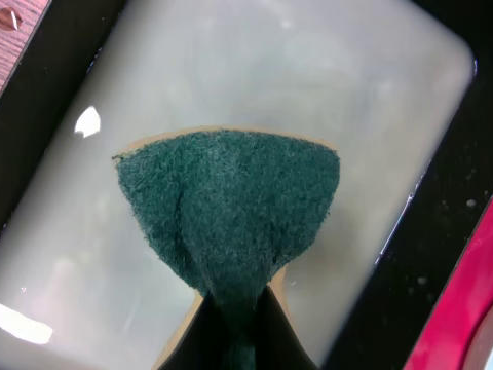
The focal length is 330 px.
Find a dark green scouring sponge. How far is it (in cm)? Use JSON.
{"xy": [228, 189], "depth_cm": 8.0}
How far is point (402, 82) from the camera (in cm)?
17.4
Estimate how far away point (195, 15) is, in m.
0.156
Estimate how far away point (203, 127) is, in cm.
16.0
